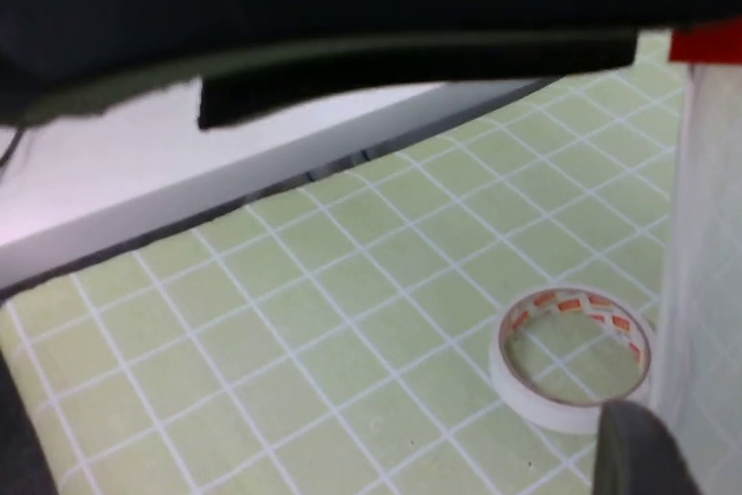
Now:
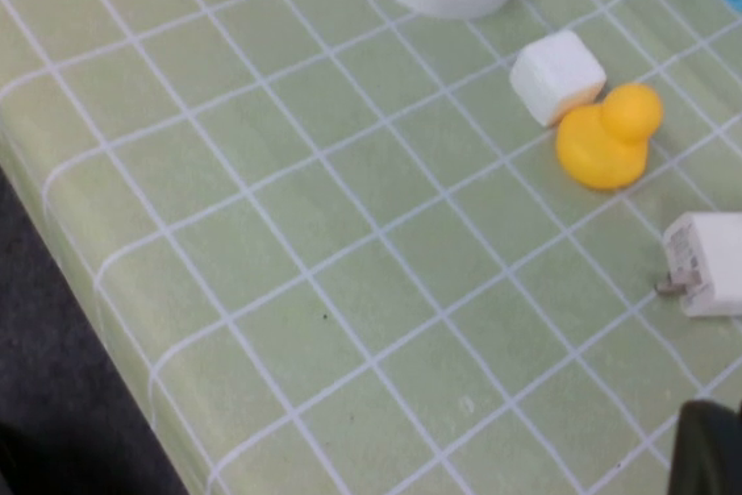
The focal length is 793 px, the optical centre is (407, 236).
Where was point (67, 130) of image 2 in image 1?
out of view
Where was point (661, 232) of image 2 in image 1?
out of view
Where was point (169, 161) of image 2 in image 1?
out of view
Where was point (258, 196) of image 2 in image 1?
out of view
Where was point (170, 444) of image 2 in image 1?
out of view
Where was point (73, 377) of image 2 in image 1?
out of view
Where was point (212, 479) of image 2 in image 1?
out of view
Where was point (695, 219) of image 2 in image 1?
out of view
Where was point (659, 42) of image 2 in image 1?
out of view
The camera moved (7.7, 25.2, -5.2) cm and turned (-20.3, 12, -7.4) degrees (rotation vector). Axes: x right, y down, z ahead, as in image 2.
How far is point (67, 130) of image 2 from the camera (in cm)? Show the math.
Match in image 1: out of view, so can't triangulate
Estimated depth ≈ 36.3 cm
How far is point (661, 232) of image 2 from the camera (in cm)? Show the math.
Match in image 1: out of view, so can't triangulate
Estimated depth ≈ 41.3 cm
